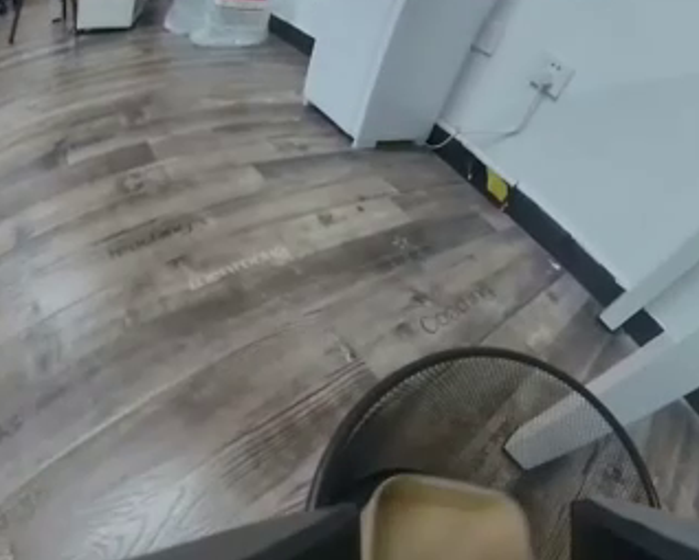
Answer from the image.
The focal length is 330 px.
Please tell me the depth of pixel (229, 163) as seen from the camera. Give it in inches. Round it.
29 inches

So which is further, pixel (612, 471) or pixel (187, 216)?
pixel (187, 216)

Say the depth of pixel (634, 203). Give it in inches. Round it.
23 inches

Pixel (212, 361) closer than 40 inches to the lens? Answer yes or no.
yes

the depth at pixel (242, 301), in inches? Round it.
20 inches

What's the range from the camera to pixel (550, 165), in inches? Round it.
29 inches

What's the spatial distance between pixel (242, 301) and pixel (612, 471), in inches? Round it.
26 inches

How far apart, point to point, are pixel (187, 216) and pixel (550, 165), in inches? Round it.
32 inches

